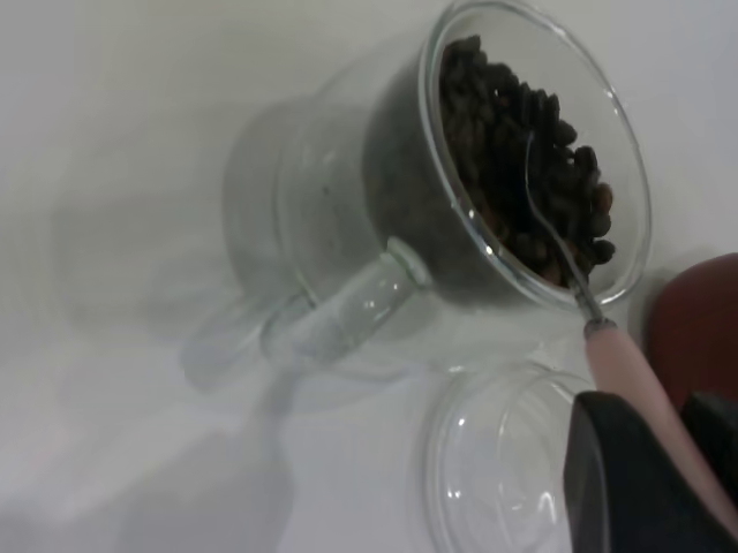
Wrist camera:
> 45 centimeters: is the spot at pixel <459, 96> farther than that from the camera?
no
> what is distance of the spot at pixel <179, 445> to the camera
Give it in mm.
roughly 186 millimeters
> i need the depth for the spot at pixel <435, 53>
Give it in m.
roughly 0.181 meters
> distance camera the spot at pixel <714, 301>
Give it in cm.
roughly 29.7 centimeters
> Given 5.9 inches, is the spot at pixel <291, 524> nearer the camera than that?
no
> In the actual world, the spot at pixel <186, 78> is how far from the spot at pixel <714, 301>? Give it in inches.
roughly 8.9 inches
